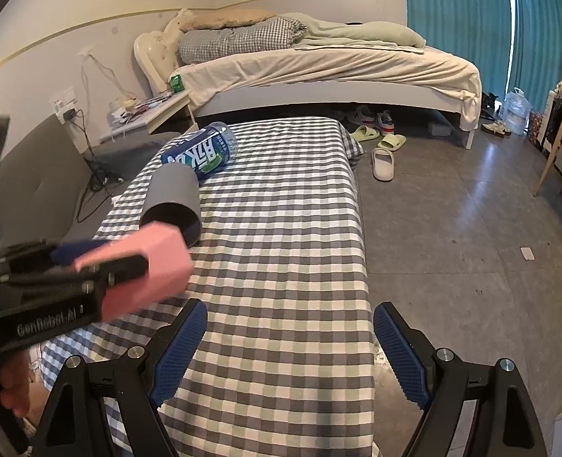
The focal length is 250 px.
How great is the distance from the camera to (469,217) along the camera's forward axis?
86.7 cm

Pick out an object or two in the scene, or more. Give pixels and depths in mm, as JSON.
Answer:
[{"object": "checked table", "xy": [292, 248], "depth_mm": 246}]

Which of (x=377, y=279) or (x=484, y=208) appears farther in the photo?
(x=484, y=208)

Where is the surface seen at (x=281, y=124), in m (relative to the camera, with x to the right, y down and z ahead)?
(0.000, -0.213, 0.474)

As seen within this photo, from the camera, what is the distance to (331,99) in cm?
126.1

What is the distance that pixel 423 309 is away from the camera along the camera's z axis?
65.0 cm

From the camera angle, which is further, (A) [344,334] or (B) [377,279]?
(B) [377,279]

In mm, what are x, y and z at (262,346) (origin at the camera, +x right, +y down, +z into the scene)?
(-15, 94, 179)

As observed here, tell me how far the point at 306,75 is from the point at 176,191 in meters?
1.28

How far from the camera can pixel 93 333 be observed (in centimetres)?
19.7

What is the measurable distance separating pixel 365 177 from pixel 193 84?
119.2cm

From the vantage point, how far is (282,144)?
0.41 metres

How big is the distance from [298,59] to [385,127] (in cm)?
68.7

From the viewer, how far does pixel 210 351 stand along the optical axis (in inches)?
7.11

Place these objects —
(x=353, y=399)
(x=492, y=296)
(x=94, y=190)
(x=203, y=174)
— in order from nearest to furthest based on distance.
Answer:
(x=353, y=399), (x=203, y=174), (x=492, y=296), (x=94, y=190)

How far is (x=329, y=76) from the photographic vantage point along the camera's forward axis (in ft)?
3.84

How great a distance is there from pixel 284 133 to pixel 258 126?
81 millimetres

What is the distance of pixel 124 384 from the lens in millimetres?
51
